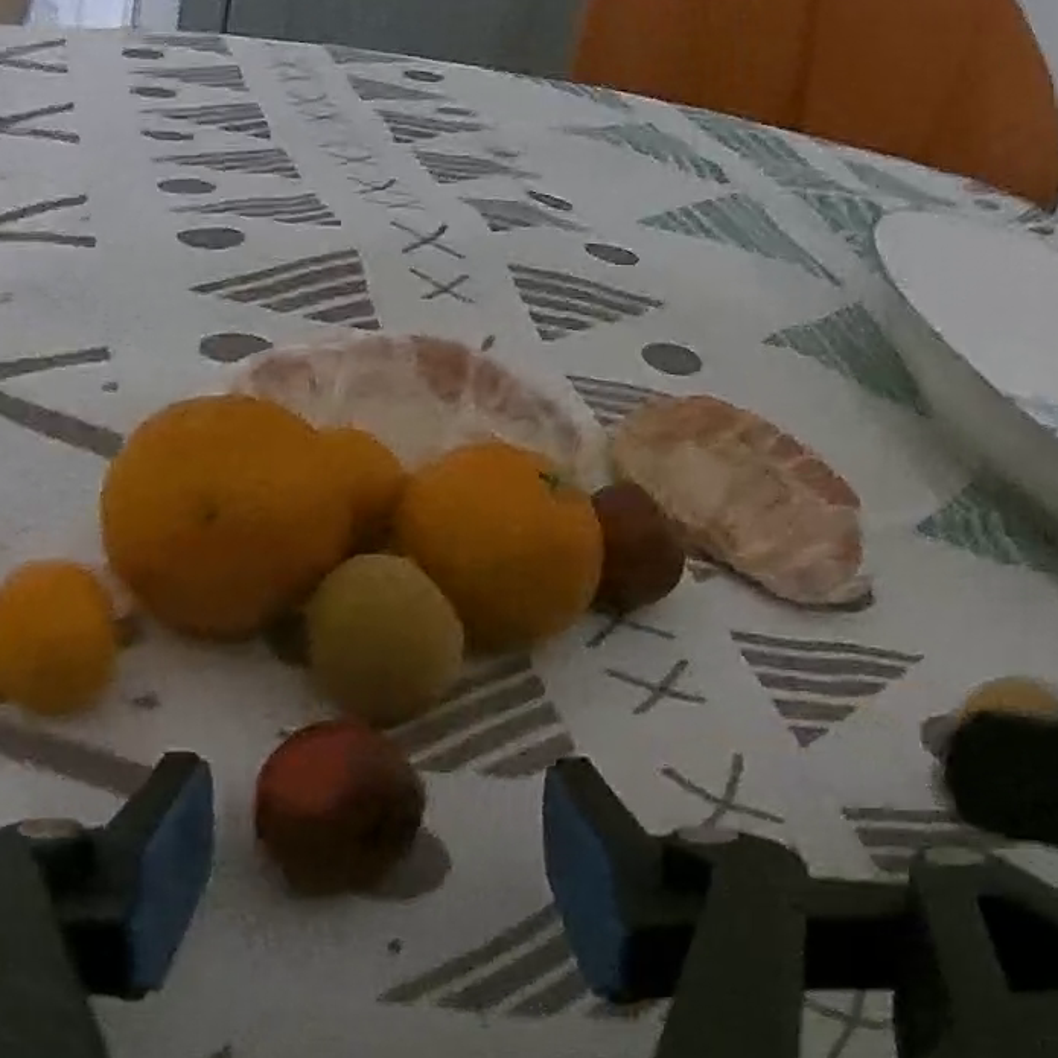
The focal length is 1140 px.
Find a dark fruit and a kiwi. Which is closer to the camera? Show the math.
Dark fruit: pixel (641, 544), depth ≈ 22.0 cm
Kiwi: pixel (385, 635), depth ≈ 18.2 cm
Depths: 18.2 < 22.0
Closer: kiwi
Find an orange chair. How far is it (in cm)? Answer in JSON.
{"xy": [816, 3], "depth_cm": 79.4}
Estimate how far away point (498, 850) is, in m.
0.175
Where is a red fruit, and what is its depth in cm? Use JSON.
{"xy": [340, 803], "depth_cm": 15.3}
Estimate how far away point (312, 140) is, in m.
0.392
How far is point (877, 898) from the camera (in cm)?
9.3
